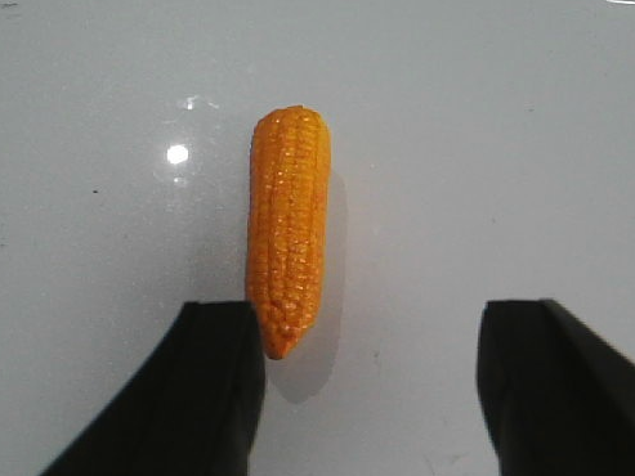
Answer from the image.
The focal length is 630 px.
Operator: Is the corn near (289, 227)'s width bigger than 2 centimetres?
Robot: yep
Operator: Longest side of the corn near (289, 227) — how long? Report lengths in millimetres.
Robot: about 134 millimetres
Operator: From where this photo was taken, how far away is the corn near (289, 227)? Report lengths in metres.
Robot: about 0.320 metres
